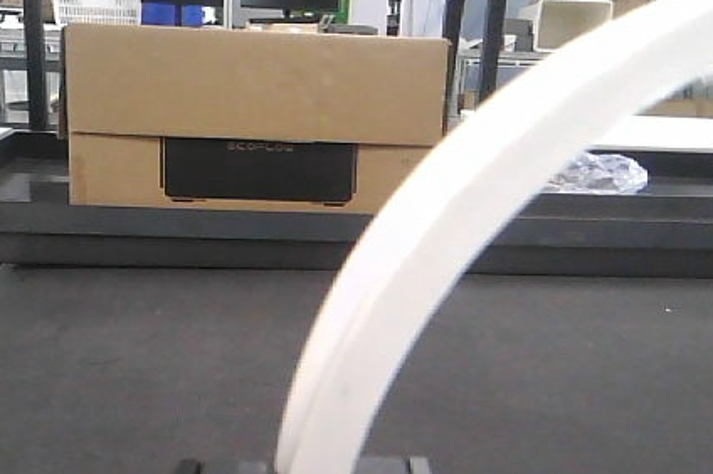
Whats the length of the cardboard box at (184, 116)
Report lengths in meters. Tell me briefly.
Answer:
Approximately 0.448 m.
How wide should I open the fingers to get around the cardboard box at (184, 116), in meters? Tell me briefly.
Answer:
About 0.208 m.
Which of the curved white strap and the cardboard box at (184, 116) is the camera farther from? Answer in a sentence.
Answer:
The cardboard box is further away.
